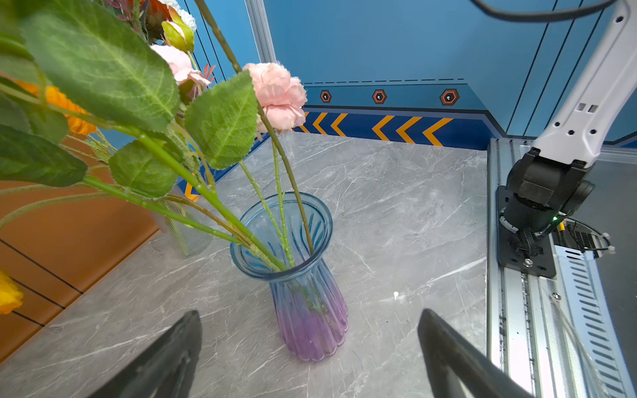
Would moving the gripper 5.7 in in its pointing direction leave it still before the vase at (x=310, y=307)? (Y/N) N.
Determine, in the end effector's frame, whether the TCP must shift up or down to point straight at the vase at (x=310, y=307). Down.
